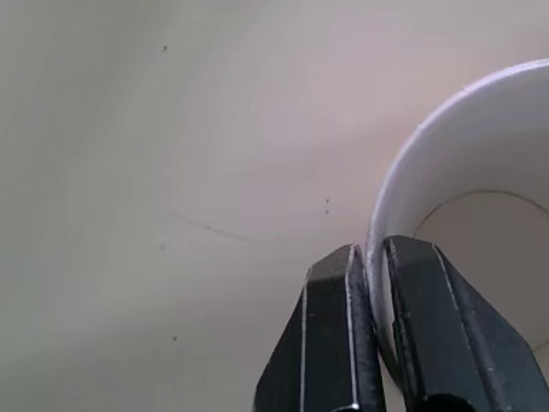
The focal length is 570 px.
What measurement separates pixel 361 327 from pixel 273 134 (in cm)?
9.6

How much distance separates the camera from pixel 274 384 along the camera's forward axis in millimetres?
69

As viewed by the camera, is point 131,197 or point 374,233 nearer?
point 374,233

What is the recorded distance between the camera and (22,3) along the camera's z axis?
17.1 centimetres

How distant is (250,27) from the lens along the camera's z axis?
16.5 centimetres

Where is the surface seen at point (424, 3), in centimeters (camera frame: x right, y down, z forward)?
(4.4, -5.9, 16.2)

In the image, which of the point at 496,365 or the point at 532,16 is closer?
the point at 496,365

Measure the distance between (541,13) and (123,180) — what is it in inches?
5.09

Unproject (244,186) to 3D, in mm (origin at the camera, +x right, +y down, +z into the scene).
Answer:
(-8, -6, 161)

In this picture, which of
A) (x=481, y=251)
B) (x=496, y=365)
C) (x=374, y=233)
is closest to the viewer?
(x=496, y=365)

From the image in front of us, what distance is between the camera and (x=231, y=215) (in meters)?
0.16

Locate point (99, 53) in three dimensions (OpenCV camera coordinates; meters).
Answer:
(-0.050, -0.044, 0.168)

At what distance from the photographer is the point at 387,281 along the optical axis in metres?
0.09

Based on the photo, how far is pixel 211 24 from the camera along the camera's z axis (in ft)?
0.54

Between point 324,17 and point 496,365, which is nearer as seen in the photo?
point 496,365

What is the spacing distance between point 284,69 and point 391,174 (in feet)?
0.27

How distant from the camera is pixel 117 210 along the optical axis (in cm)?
16.3

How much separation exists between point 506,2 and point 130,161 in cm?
11.8

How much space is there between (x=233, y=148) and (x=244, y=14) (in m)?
0.04

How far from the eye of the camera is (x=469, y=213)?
5.66 inches

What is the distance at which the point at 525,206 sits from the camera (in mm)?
140

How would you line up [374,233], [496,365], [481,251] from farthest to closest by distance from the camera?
[481,251] → [374,233] → [496,365]

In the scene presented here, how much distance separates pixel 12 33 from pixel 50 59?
0.54 inches
